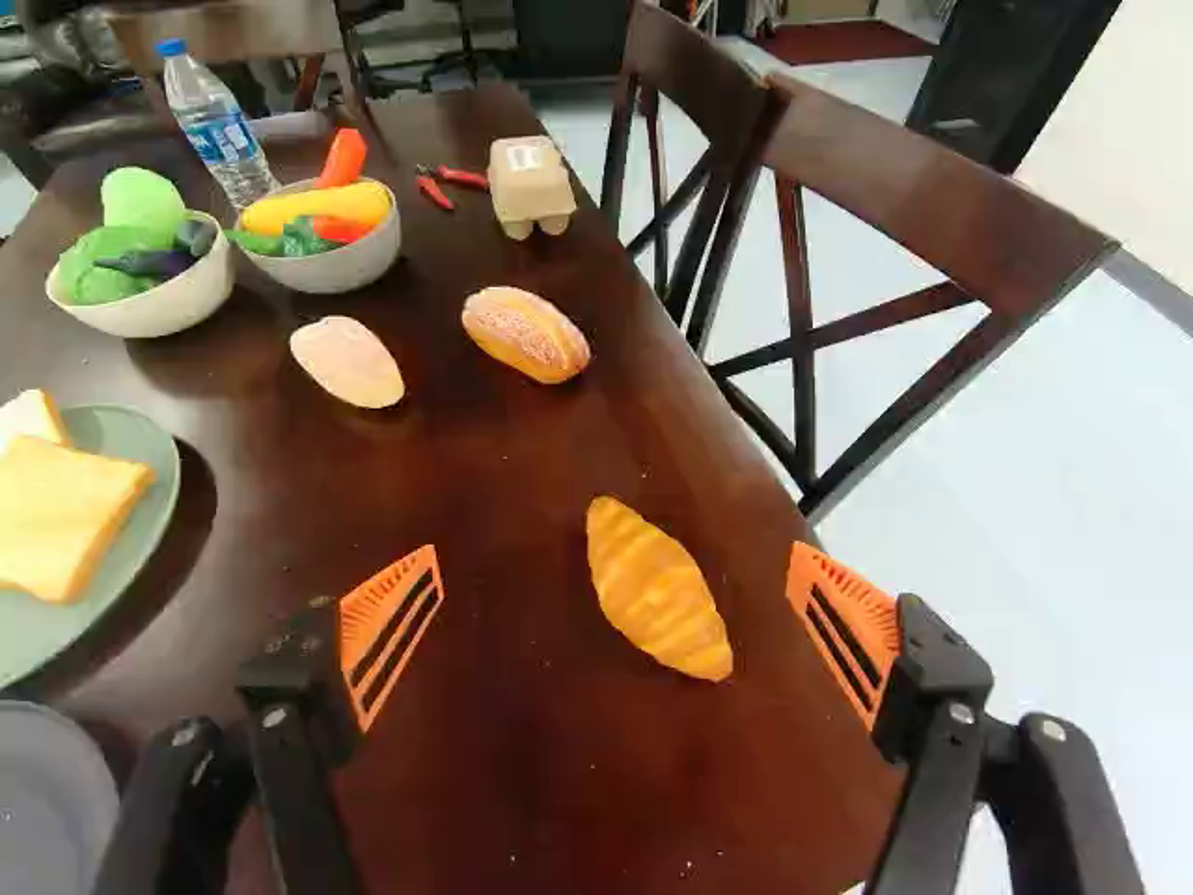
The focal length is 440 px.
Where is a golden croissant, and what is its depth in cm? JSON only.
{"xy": [657, 601], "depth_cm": 27.4}
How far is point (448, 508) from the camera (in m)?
0.352
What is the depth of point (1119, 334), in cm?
155.4
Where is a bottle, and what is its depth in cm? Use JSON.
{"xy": [205, 107], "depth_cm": 42.1}
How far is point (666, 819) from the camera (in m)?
0.247
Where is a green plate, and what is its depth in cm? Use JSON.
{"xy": [151, 448], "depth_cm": 35.3}
